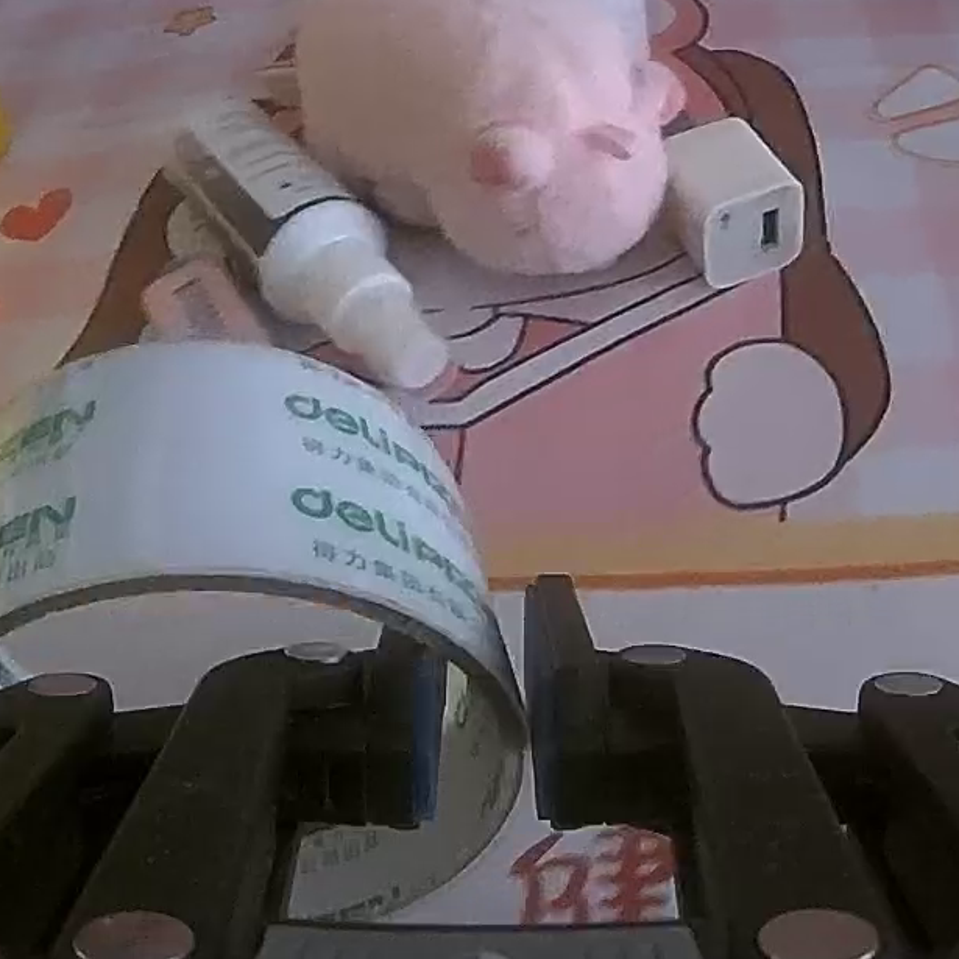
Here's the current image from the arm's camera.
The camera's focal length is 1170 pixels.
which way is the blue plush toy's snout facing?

The plush is pink, not blue.

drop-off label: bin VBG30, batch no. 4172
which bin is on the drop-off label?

The label says bin VBG30.

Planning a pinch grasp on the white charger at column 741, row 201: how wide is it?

About 30 mm, judging by the image.

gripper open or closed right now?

It's open, with a visible gap between the two fingers.

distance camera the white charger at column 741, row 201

Estimated at 257 mm.

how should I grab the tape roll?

Pinch the roll's wall with one finger inside the ring and one outside, and squeeze gently so it doesn't deform.

